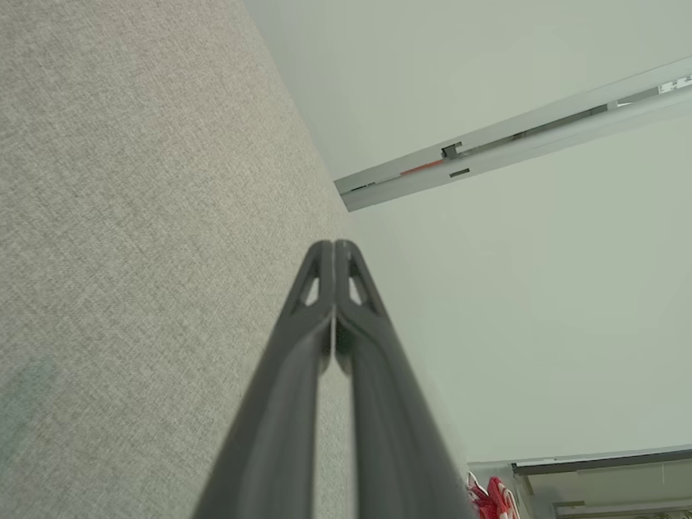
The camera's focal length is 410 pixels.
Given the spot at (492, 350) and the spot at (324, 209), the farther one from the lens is the spot at (492, 350).
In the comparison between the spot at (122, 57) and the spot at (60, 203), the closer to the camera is the spot at (60, 203).
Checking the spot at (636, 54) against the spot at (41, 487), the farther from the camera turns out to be the spot at (636, 54).
